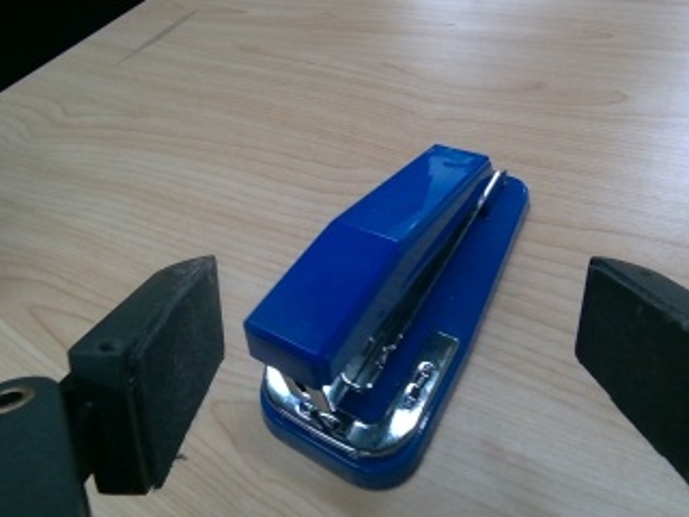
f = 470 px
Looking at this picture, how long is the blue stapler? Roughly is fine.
11 centimetres
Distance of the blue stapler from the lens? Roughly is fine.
12 centimetres
